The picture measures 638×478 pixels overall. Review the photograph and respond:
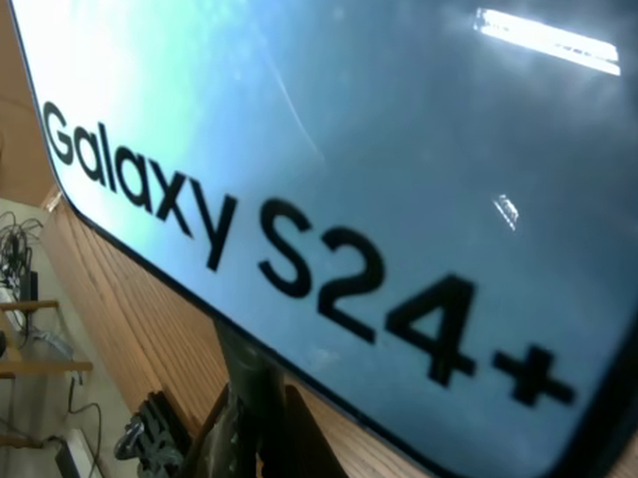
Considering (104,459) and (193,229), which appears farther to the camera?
(104,459)

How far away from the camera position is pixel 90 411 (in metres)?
1.725

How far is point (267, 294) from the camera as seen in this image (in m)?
0.044

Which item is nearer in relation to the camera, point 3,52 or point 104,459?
point 3,52

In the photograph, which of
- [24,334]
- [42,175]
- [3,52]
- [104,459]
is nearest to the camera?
[3,52]

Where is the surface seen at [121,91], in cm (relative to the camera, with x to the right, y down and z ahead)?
(-2.1, -1.6, 4.7)

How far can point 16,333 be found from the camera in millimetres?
2134

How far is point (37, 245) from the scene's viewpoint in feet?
7.714

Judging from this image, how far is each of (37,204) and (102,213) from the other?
31.01 inches

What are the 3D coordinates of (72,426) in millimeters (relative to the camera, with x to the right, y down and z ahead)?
(-1008, 770, 1747)

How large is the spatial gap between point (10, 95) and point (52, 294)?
1.901 metres

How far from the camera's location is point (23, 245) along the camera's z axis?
7.942 feet

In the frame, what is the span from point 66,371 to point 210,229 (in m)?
2.173

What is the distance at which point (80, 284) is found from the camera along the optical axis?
2.132ft

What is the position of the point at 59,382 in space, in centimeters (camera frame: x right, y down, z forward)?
(-113.0, 62.6, 185.9)

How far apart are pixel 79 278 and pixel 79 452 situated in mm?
1394

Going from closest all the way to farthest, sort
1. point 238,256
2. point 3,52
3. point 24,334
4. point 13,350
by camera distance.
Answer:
point 238,256 → point 3,52 → point 13,350 → point 24,334

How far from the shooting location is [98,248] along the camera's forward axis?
0.644 m

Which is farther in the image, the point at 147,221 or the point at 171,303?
the point at 171,303

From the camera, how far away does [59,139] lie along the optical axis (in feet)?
0.199

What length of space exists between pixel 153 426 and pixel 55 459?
1.541m

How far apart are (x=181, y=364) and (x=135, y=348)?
0.288ft

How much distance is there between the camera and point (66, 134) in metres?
0.058
